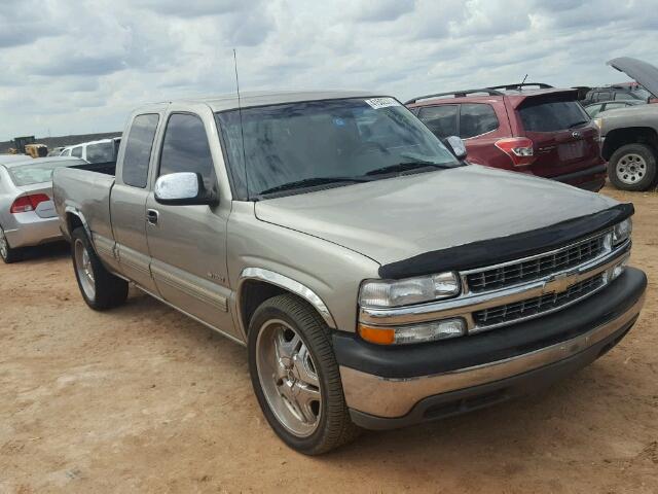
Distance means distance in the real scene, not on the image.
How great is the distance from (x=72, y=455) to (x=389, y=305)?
6.85 feet

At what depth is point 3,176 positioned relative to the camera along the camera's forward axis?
9656mm

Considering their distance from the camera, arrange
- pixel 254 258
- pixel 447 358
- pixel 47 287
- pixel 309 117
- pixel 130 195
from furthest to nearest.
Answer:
pixel 47 287
pixel 130 195
pixel 309 117
pixel 254 258
pixel 447 358

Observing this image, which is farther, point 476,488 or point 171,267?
point 171,267

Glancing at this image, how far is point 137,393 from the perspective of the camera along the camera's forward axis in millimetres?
4414

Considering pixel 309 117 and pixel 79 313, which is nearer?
pixel 309 117

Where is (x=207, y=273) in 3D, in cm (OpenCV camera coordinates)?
(-72, 16, 398)

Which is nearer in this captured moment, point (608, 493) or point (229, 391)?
point (608, 493)

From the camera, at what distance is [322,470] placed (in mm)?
3264

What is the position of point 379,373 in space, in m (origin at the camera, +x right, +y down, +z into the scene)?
(0.21, 0.52, 2.74)

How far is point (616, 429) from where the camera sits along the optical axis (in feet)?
11.1

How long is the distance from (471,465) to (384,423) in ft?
2.03

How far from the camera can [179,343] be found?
17.6 ft

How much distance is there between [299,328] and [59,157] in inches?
341

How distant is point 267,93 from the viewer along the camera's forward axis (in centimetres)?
460

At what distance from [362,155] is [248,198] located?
2.62ft

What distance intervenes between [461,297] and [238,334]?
63.3 inches

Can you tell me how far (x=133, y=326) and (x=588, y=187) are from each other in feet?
18.6

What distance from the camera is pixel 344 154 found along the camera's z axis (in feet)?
13.1

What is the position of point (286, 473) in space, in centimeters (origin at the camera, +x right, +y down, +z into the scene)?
(-21, 111, 328)

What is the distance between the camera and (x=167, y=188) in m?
3.68

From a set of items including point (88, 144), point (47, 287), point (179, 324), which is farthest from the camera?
point (88, 144)

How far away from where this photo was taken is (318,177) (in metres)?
3.80
